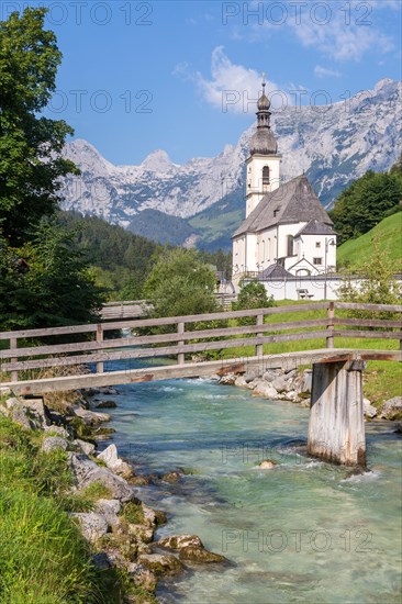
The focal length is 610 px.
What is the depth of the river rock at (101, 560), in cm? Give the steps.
Endpoints: (97, 552), (105, 569)
Actual size ≈ 22.3 cm
Apparent size = √((105 - 97)² + (569 - 552)²) = 19 px
Depth = focal length × actual size / apparent size = 610 × 22.3 / 19 = 715.9 cm
